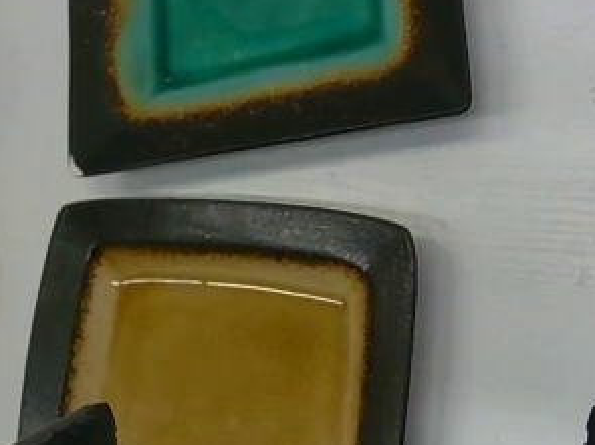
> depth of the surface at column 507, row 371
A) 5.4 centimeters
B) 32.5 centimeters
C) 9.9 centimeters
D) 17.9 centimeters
B
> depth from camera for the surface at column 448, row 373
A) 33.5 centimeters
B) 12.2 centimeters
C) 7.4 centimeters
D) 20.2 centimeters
A
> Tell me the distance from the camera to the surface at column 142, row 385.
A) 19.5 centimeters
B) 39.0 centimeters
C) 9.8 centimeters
B
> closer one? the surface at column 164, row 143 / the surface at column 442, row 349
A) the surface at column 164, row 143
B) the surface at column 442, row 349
B
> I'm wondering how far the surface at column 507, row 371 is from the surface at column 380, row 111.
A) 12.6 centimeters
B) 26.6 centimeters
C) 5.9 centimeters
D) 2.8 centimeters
A
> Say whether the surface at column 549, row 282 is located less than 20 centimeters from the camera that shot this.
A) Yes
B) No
B
